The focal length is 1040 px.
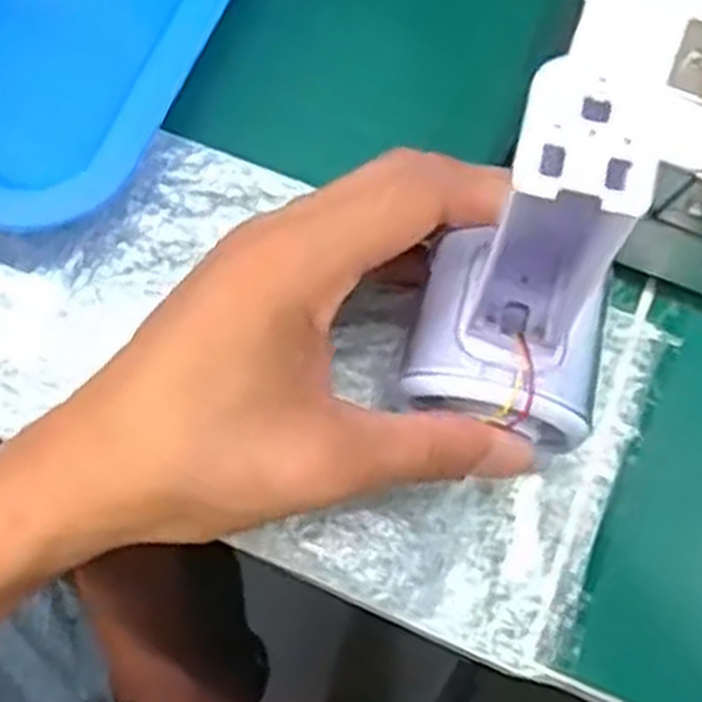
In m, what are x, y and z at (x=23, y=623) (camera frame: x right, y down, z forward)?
(-0.161, 0.133, 0.508)

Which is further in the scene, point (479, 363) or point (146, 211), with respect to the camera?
point (146, 211)

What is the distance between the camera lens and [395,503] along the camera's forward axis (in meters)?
0.330

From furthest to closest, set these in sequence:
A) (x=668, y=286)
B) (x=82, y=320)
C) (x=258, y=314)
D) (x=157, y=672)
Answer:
1. (x=157, y=672)
2. (x=668, y=286)
3. (x=82, y=320)
4. (x=258, y=314)

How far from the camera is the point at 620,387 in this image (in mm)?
356

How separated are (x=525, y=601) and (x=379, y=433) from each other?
85mm

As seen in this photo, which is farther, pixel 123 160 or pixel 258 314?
pixel 123 160

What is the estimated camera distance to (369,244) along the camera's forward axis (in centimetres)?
27.8

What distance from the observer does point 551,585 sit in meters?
0.338

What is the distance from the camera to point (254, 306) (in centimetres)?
27.5

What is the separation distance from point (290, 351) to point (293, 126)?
0.636ft

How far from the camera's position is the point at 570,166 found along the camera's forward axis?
20.8cm

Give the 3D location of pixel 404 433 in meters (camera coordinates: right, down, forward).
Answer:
(0.014, 0.022, 0.291)

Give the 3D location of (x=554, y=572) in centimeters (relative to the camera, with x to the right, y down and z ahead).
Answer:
(6.2, 6.9, 33.9)

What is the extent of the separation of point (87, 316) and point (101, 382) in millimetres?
54

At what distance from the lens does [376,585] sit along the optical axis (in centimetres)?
32.3

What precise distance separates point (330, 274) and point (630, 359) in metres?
0.131

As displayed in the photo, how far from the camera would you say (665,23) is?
301mm

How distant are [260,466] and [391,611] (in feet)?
0.255

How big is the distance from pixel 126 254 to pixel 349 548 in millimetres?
121

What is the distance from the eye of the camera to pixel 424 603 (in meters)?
0.327

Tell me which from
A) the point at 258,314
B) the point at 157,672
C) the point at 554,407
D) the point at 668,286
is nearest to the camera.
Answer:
the point at 258,314

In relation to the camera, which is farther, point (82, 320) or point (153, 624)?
point (153, 624)
